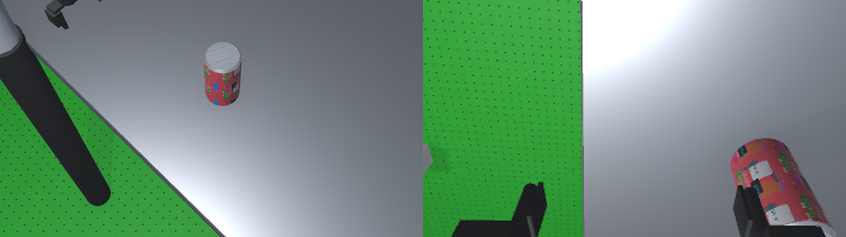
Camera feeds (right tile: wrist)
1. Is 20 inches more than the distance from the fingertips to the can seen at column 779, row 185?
yes
